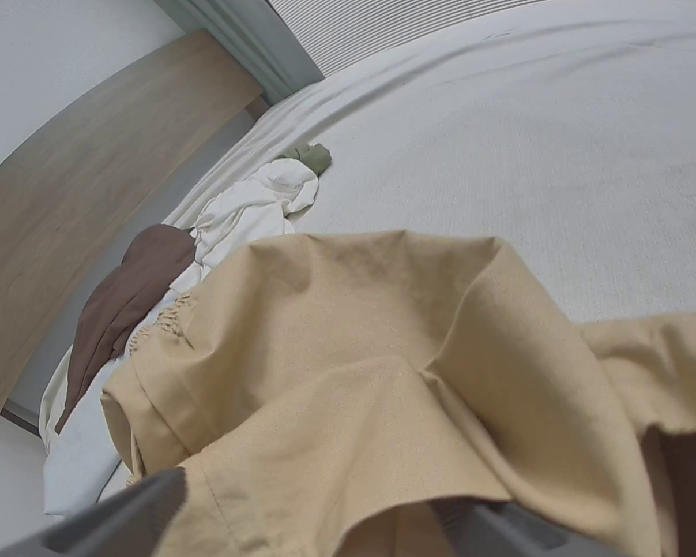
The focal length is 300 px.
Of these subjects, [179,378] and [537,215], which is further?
[537,215]

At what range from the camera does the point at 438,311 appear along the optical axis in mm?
137

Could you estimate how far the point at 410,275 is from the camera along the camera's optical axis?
15.5cm

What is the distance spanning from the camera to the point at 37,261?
1.689 feet

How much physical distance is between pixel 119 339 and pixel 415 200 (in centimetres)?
38.2

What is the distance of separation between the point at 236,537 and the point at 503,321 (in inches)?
4.36

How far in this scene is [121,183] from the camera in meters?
0.715

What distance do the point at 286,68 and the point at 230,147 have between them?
1.269ft

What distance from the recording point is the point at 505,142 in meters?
0.240

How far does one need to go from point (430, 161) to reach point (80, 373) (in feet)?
1.635

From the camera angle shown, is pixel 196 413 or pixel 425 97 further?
pixel 425 97

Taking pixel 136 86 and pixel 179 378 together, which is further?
pixel 136 86

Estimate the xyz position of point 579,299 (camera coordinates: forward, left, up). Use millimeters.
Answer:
(131, -116, -7)

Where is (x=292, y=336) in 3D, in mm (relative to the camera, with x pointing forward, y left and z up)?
(173, 33, -34)

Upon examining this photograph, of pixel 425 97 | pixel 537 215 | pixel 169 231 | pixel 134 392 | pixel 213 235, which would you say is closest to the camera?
pixel 134 392

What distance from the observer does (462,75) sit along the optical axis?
1.280ft

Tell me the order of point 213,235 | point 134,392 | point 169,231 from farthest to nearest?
point 169,231 > point 213,235 > point 134,392

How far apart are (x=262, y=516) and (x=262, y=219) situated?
0.914 ft

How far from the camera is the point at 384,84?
0.500 m

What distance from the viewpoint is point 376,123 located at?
0.415m

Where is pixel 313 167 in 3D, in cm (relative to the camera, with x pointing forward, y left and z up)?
(38.8, 4.2, 14.7)

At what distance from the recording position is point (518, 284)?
7.6cm

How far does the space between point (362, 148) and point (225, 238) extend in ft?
0.678
